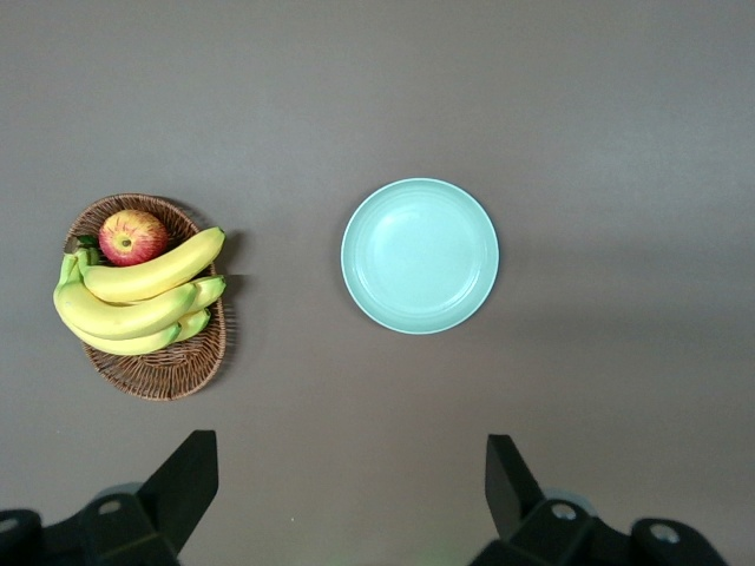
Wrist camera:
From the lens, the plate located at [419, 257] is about 598 millimetres away.
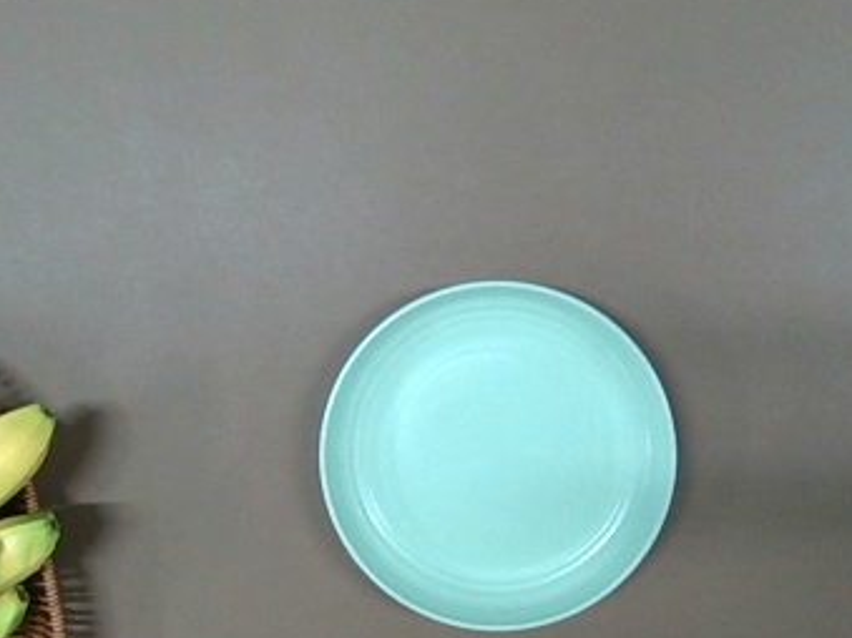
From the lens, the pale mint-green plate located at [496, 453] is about 563 millimetres away.
